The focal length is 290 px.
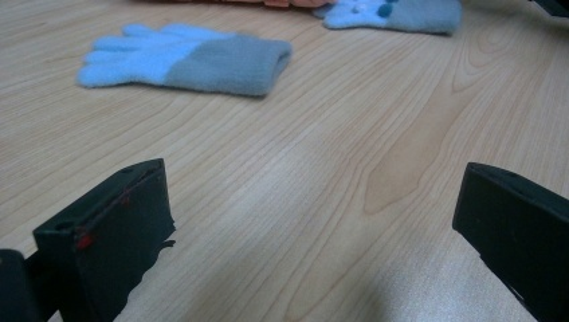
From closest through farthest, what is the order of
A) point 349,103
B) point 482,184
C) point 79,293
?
point 79,293, point 482,184, point 349,103

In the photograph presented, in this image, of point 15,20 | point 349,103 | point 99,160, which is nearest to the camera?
point 99,160

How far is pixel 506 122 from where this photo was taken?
180 millimetres

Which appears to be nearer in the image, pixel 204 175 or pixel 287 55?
pixel 204 175

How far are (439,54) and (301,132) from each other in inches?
5.90

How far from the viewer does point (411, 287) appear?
4.41 inches

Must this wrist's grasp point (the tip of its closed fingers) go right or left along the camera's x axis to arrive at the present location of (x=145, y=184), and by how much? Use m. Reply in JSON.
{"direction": "left", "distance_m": 0.045}

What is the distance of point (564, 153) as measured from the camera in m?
0.165

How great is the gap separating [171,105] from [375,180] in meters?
0.124

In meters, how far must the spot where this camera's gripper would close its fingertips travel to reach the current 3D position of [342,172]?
0.040

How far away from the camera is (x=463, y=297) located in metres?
0.111

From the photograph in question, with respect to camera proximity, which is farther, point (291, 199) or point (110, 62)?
point (110, 62)

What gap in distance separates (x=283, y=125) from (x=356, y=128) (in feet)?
0.138

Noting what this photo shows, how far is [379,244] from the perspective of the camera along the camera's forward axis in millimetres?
123

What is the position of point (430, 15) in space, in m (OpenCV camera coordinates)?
(0.125, -0.124, 0.245)

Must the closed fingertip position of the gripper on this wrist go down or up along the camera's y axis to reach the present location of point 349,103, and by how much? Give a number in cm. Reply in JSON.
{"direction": "up", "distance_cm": 4.2}

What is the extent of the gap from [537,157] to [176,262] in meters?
0.195

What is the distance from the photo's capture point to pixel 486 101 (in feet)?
0.635

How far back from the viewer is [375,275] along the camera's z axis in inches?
4.49

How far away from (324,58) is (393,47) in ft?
0.207

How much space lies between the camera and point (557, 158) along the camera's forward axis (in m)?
0.162

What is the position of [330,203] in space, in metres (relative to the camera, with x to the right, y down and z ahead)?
(0.022, 0.020, 0.135)

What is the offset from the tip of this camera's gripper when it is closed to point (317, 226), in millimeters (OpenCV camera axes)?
(4, 22, 14)

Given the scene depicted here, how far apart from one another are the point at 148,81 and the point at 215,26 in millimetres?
91

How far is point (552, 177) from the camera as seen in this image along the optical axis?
15.3cm

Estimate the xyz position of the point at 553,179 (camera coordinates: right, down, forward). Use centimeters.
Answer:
(14.3, 1.0, 15.2)

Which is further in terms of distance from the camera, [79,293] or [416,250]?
[416,250]
